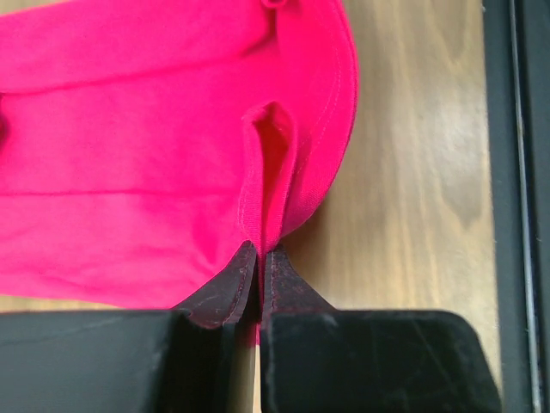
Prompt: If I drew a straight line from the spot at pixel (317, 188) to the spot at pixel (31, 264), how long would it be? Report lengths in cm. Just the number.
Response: 29.3

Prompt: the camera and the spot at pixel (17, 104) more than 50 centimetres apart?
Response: No

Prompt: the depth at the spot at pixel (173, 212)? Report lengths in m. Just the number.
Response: 0.264

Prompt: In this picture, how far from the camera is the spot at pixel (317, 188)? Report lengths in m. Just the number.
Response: 0.139

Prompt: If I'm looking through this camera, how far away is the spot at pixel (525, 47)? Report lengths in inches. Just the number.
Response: 8.1

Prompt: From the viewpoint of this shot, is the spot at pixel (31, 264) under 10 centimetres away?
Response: No

